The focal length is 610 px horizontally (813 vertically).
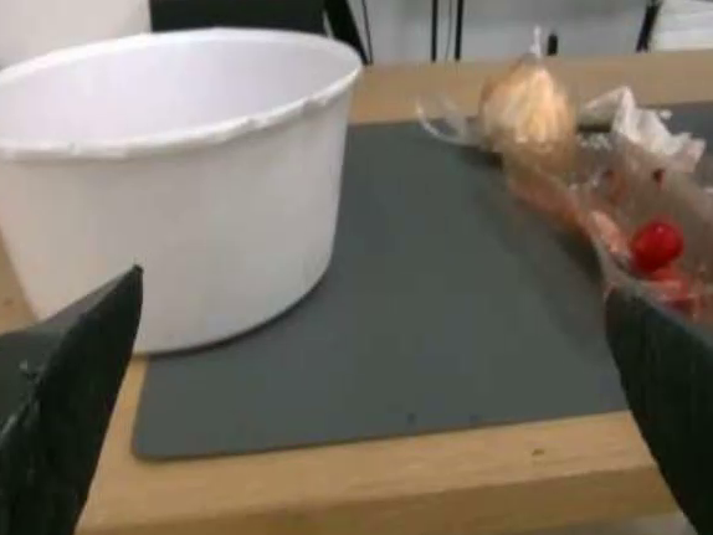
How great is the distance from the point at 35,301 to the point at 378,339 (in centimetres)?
18.7

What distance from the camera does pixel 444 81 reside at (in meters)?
0.776

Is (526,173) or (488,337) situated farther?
(526,173)

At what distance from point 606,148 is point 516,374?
232 mm

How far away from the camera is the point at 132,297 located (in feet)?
0.395

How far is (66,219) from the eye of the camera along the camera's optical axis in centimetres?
27.1

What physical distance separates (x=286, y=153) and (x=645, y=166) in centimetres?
27.5

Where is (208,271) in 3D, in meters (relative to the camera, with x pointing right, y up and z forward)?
(-0.073, -0.001, 0.293)

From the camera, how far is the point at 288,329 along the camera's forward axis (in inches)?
13.03

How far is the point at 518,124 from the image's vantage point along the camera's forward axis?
496 millimetres

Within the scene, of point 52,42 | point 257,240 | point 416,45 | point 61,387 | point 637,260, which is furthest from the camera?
point 416,45

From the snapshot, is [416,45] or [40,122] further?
[416,45]

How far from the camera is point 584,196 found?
0.460 m

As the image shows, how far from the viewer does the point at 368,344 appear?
1.056ft

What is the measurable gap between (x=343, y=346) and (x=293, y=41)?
19.0cm

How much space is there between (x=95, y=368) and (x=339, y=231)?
1.074 ft

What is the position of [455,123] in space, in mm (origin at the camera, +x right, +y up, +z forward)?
(90, 98, 562)

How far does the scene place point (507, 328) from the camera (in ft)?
1.094

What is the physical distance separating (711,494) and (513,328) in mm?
239

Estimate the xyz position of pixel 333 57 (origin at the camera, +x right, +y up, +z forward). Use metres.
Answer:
(-0.015, 0.102, 0.399)

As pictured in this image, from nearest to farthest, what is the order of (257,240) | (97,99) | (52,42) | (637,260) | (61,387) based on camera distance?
(61,387) < (257,240) < (637,260) < (97,99) < (52,42)

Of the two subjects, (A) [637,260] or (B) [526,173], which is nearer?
(A) [637,260]

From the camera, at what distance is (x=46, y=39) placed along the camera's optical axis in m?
0.794
